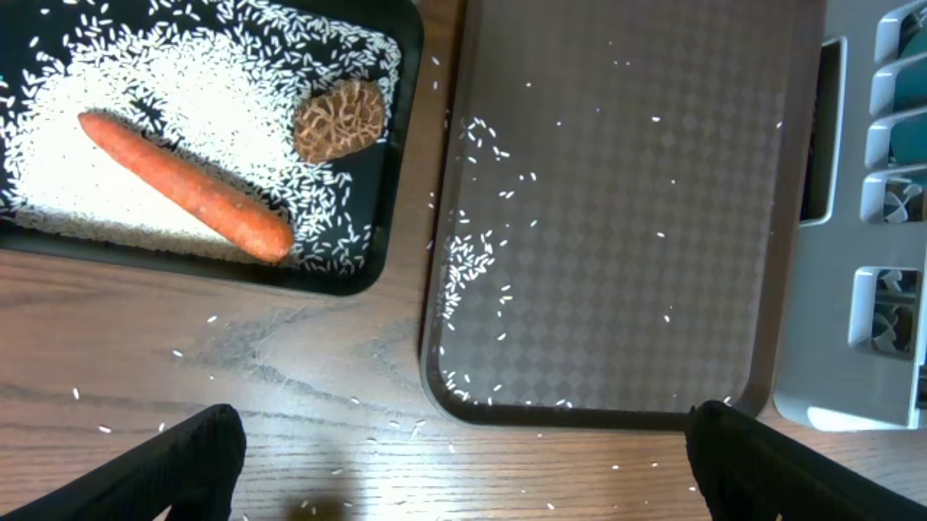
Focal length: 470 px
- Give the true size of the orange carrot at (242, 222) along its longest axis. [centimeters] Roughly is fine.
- Maybe 14 centimeters.
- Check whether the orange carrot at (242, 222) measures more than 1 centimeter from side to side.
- Yes.
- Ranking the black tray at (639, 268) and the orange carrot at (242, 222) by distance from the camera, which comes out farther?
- The black tray is further.
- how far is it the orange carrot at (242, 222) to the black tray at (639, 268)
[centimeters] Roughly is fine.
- Looks like 28 centimeters.
